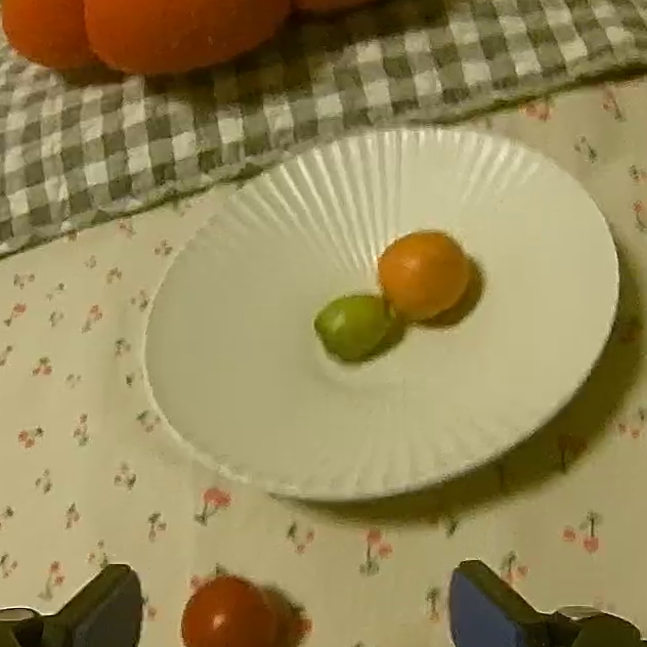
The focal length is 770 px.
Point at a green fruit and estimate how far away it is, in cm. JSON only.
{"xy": [355, 322], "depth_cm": 33.4}
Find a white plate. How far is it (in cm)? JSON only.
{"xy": [247, 387], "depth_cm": 33.9}
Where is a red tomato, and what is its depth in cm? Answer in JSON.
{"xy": [230, 623], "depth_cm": 26.7}
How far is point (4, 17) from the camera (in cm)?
45.7
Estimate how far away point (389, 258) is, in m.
0.34
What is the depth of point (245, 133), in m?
0.45
